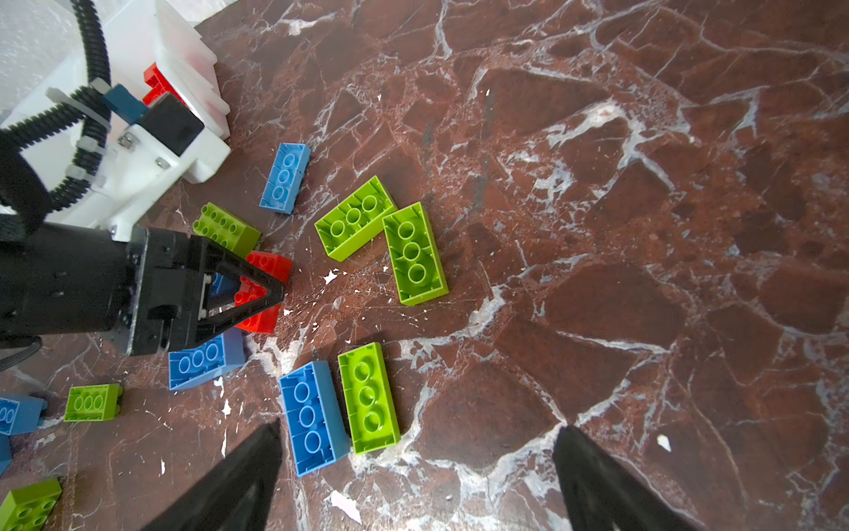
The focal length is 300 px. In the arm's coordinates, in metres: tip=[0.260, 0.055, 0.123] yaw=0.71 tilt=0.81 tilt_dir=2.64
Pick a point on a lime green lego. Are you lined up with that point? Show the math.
Lime green lego: pixel (349, 225)
Going straight down, the gripper lands at: (470, 395)
Gap right in the image ≈ -0.088 m
Gap up in the image ≈ 0.120 m
Image right, in the arm's axes = (cos(yaw), sin(yaw)) = (cos(0.71), sin(0.71)) = (0.758, 0.652)
Image up, in the arm's axes = (-sin(yaw), cos(yaw)) = (-0.652, 0.758)
Move = gap right × image right + gap up × image up = -0.088 × (0.758, 0.652) + 0.120 × (-0.652, 0.758) = (-0.145, 0.034) m
Goal = tip + move = (0.260, 0.055) + (-0.145, 0.034) = (0.115, 0.089) m
Distance to move = √((-0.145)² + 0.034²) = 0.149 m
Lined up (within 0.02 m)? 0.149 ≥ 0.02, so no
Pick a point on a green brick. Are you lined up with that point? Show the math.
Green brick: pixel (219, 225)
Going straight down, the gripper lands at: (470, 395)
Gap right in the image ≈ -0.225 m
Gap up in the image ≈ 0.138 m
Image right, in the arm's axes = (cos(yaw), sin(yaw)) = (cos(0.71), sin(0.71)) = (0.758, 0.652)
Image up, in the arm's axes = (-sin(yaw), cos(yaw)) = (-0.652, 0.758)
Move = gap right × image right + gap up × image up = -0.225 × (0.758, 0.652) + 0.138 × (-0.652, 0.758) = (-0.261, -0.042) m
Goal = tip + move = (0.260, 0.055) + (-0.261, -0.042) = (-0.001, 0.013) m
Distance to move = √((-0.261)² + (-0.042)²) = 0.264 m
Lined up (within 0.02 m)? 0.264 ≥ 0.02, so no
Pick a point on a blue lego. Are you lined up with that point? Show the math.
Blue lego: pixel (311, 404)
Going straight down, the gripper lands at: (470, 395)
Gap right in the image ≈ -0.117 m
Gap up in the image ≈ -0.007 m
Image right, in the arm's axes = (cos(yaw), sin(yaw)) = (cos(0.71), sin(0.71)) = (0.758, 0.652)
Image up, in the arm's axes = (-sin(yaw), cos(yaw)) = (-0.652, 0.758)
Move = gap right × image right + gap up × image up = -0.117 × (0.758, 0.652) + (-0.007) × (-0.652, 0.758) = (-0.084, -0.082) m
Goal = tip + move = (0.260, 0.055) + (-0.084, -0.082) = (0.176, -0.027) m
Distance to move = √((-0.084)² + (-0.082)²) = 0.117 m
Lined up (within 0.02 m)? 0.117 ≥ 0.02, so no
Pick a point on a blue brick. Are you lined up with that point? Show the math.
Blue brick: pixel (293, 153)
Going straight down, the gripper lands at: (470, 395)
Gap right in the image ≈ -0.160 m
Gap up in the image ≈ 0.206 m
Image right, in the arm's axes = (cos(yaw), sin(yaw)) = (cos(0.71), sin(0.71)) = (0.758, 0.652)
Image up, in the arm's axes = (-sin(yaw), cos(yaw)) = (-0.652, 0.758)
Move = gap right × image right + gap up × image up = -0.160 × (0.758, 0.652) + 0.206 × (-0.652, 0.758) = (-0.256, 0.052) m
Goal = tip + move = (0.260, 0.055) + (-0.256, 0.052) = (0.004, 0.107) m
Distance to move = √((-0.256)² + 0.052²) = 0.261 m
Lined up (within 0.02 m)? 0.261 ≥ 0.02, so no
